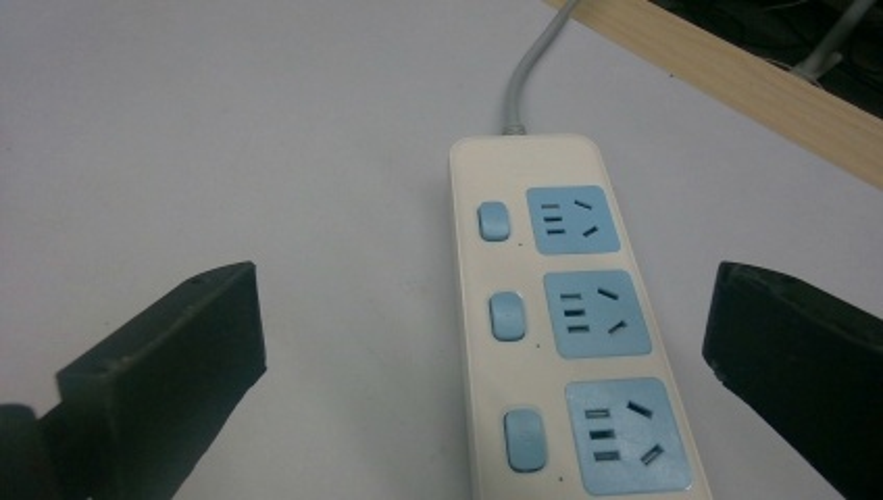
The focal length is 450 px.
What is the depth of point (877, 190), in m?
0.235
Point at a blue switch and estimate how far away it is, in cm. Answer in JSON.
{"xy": [507, 313], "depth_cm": 16.3}
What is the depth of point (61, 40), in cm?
29.6
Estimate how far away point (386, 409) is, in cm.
17.4
